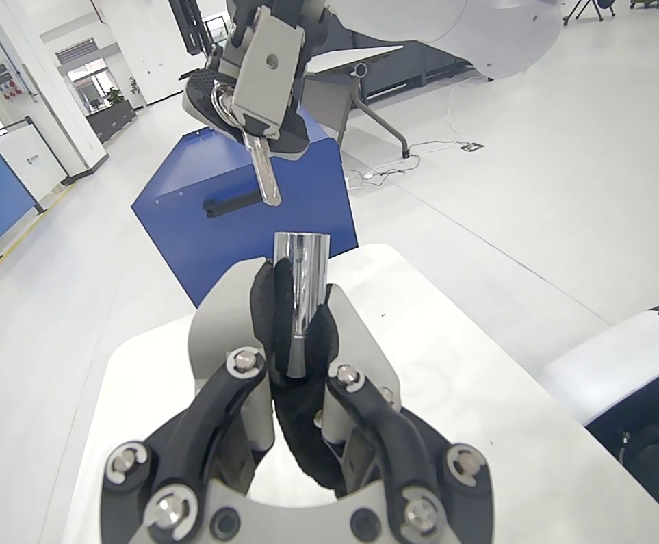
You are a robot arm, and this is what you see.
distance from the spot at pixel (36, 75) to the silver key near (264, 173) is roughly 641.7cm
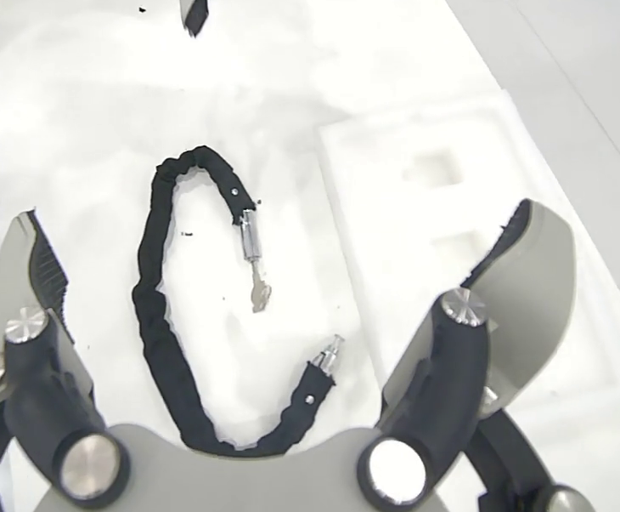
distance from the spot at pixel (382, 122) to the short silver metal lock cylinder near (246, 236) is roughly 18.7cm
